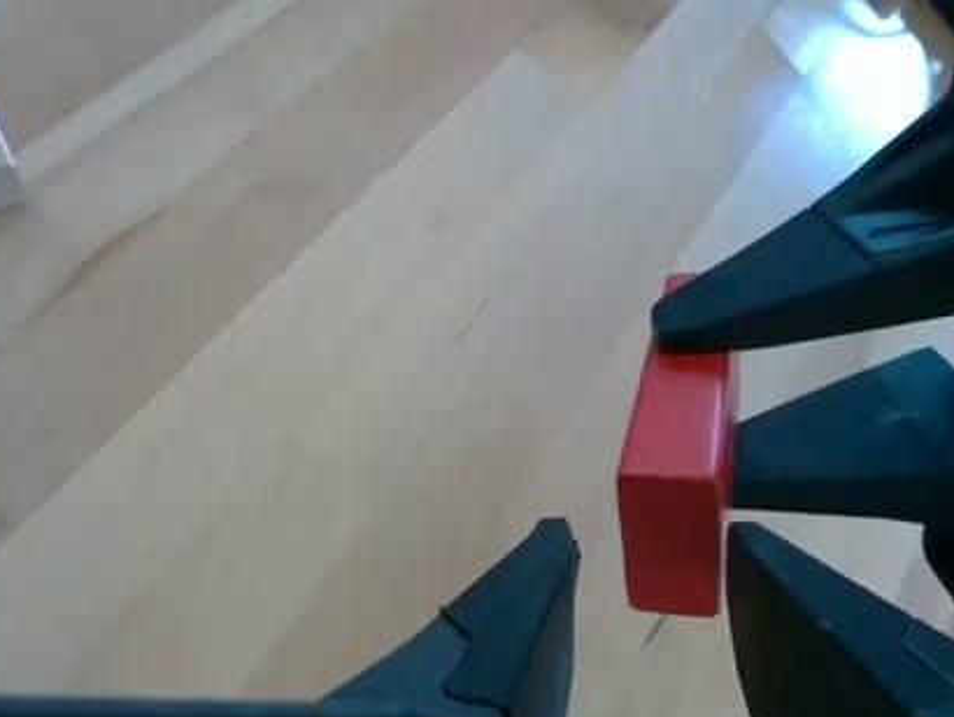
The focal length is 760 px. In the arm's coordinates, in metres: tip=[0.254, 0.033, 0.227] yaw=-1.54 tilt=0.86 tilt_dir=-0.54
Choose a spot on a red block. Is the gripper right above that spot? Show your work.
Red block: at (675, 480)
Where the gripper would land: (286, 645)
Error right in the picture ≈ 0.002 m
Error up in the picture ≈ 0.011 m
Picture right, in the arm's axes = (cos(yaw), sin(yaw)) = (cos(-1.54), sin(-1.54)) = (0.031, -1.000)
Picture up, in the arm's axes = (-sin(yaw), cos(yaw)) = (1.000, 0.031)
Move = error right * picture right + error up * picture up = 0.002 * (0.031, -1.000) + 0.011 * (1.000, 0.031) = (0.011, -0.002) m
New position = tip + move = (0.254, 0.033) + (0.011, -0.002) = (0.265, 0.031) m
Length of the move = sqrt(0.011^2 + (-0.002)^2) = 0.011 m
Lined up (within 0.02 m)? 0.011 < 0.02, so yes
